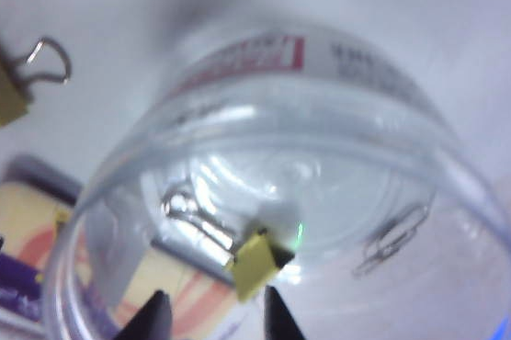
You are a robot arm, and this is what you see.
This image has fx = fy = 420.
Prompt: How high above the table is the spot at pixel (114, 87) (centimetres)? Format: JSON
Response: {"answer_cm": 0}

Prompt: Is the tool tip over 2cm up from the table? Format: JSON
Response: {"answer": true}

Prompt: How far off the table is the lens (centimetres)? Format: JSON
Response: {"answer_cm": 12}

